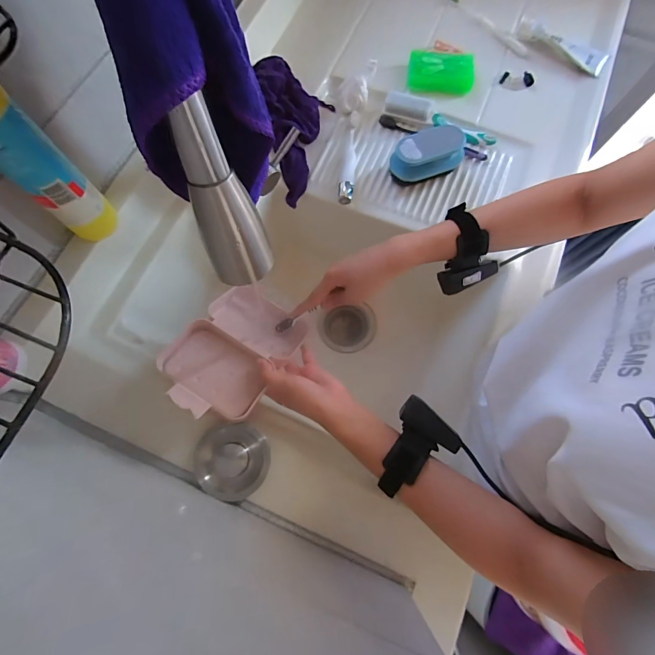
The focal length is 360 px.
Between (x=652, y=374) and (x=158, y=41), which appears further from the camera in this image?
(x=652, y=374)

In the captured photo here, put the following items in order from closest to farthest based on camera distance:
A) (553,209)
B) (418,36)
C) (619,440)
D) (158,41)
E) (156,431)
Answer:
(158,41)
(619,440)
(553,209)
(156,431)
(418,36)

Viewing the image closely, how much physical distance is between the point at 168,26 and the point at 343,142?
18.99 inches

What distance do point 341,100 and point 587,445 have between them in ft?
1.989

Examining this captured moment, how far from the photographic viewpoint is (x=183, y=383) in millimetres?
413

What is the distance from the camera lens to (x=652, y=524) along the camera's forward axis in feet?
0.581

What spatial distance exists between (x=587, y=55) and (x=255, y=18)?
571mm

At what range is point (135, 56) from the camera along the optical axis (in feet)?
0.514

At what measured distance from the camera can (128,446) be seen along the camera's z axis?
1.404 ft

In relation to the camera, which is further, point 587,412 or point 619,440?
point 587,412

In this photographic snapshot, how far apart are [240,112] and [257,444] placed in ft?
1.151

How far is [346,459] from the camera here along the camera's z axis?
0.434 meters

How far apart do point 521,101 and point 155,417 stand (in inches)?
29.67

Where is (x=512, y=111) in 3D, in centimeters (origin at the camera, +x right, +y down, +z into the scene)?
(31.1, -36.2, 60.3)

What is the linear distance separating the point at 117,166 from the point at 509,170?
58.5cm

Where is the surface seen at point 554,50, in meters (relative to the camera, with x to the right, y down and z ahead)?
(0.396, -0.484, 0.629)

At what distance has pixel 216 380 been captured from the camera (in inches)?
16.67

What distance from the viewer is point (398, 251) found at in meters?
0.431

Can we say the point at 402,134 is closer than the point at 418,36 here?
Yes

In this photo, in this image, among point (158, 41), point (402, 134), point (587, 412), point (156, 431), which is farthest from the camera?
point (402, 134)

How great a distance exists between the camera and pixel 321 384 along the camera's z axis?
0.426 meters

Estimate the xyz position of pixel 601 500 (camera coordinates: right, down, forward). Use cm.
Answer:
(15.5, 9.8, 20.4)

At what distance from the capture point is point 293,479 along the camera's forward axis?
42.2cm
